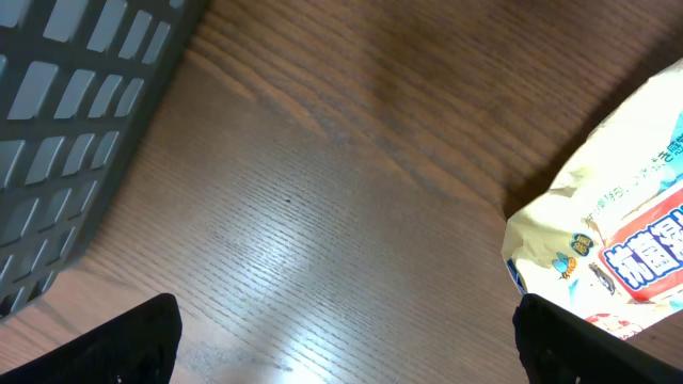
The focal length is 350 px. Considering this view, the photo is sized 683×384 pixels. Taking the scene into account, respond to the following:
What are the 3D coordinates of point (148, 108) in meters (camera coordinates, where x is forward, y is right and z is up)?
(0.240, -0.136, 0.059)

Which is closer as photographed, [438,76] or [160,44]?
[160,44]

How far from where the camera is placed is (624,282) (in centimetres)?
22.1

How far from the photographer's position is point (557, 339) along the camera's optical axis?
0.077m

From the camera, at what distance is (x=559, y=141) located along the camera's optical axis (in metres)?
0.242

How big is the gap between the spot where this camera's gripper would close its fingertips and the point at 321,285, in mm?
181

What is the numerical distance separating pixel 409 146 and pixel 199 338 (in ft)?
0.756

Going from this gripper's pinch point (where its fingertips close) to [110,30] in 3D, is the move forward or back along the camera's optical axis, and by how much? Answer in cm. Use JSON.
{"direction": "forward", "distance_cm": 6.0}

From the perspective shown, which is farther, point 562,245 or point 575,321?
point 562,245

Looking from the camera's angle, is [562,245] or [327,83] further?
[327,83]

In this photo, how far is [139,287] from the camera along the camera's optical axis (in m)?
0.282

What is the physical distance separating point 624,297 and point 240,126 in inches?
11.18

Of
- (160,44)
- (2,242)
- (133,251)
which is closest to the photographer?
(2,242)

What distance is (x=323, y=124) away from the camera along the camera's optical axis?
0.823ft

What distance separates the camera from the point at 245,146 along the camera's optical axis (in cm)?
25.7

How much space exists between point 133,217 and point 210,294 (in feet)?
0.284

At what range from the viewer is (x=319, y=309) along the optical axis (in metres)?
0.274

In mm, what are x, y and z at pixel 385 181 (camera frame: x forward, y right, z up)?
(255, 30, 8)

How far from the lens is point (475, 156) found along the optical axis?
9.75 inches

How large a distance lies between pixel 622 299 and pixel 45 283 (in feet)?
1.266

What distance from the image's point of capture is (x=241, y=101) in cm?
25.2

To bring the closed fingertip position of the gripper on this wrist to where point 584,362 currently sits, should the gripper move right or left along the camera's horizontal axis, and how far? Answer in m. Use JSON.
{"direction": "right", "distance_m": 0.049}

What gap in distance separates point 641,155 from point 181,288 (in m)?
0.335

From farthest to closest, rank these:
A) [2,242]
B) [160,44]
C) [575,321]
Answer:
[160,44], [2,242], [575,321]

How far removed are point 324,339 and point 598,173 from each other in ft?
0.752

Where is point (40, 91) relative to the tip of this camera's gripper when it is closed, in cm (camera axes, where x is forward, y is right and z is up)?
(4.3, -12.1, 7.5)

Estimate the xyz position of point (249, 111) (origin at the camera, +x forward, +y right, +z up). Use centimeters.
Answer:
(25.3, -6.9, 6.0)
